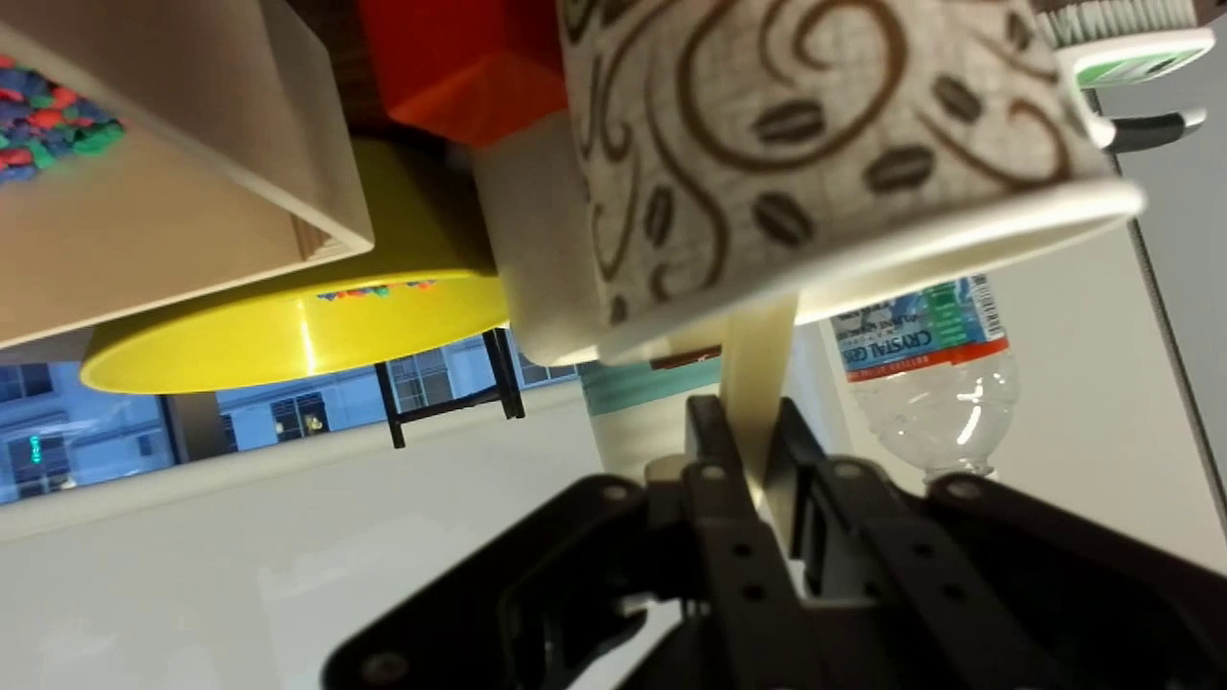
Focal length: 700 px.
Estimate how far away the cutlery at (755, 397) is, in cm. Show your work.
Physical size ≈ 1.2 cm
Edge pixels: (720, 393), (779, 401)
Size in the image = √((779 − 720)² + (401 − 393)²) = 60 px
Depth = focal length × physical size / size in the image = 700 × 1.2 / 60 = 14.0 cm
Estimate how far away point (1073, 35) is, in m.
0.312
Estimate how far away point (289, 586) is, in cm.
82.1
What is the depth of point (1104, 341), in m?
1.318
